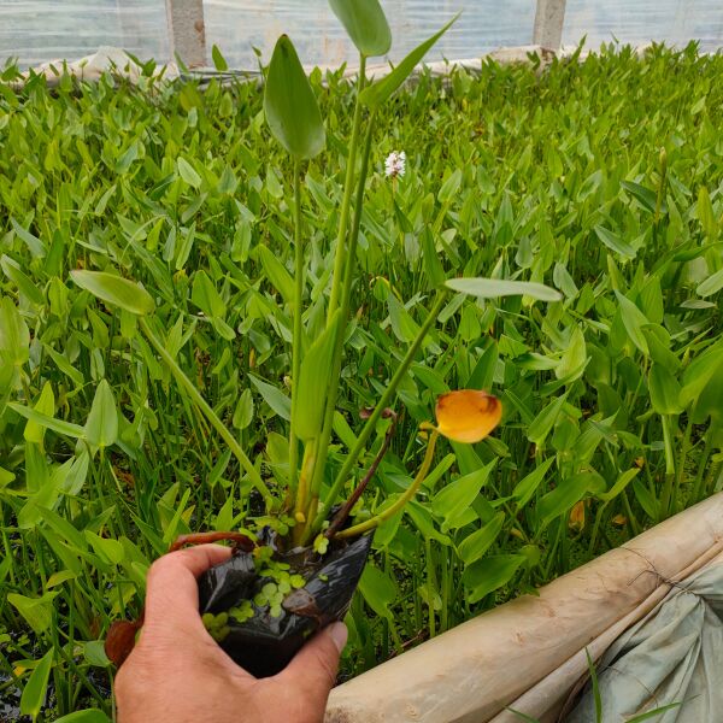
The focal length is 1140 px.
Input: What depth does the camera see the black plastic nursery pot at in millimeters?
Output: 559 mm
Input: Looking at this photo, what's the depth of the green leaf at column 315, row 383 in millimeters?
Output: 553 mm
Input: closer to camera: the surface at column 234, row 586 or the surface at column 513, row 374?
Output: the surface at column 234, row 586
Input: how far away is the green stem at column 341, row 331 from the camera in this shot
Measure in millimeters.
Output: 570 mm
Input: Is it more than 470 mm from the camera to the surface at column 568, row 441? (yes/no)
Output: yes
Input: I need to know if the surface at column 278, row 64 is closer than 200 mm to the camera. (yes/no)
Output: no
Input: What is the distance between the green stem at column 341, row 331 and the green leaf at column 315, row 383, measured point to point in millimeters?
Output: 33 mm
